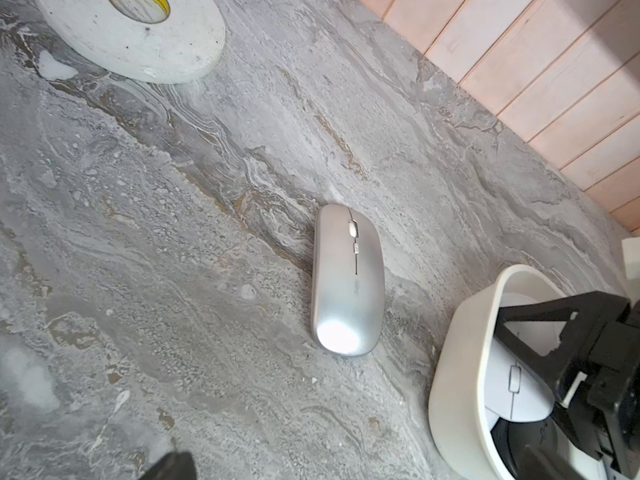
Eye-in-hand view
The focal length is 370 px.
[request] Is the fingertip distance to the box at (459, 374) shorter than 360 millimetres?
[reply] yes
[request] Give the along-axis distance from the fingertip plane to the silver mouse at (348, 281). Roughly is fine. Use a full sentence.
[reply] The forward distance from the fingertips along the approach axis to the silver mouse at (348, 281) is 156 millimetres.
[request] Which direction and how far sideways to align the fingertips with the silver mouse at (348, 281)? Roughly is fine. Use a full sentence.
[reply] To be in line with the silver mouse at (348, 281), the fingertips should slide 6 millimetres to the left.
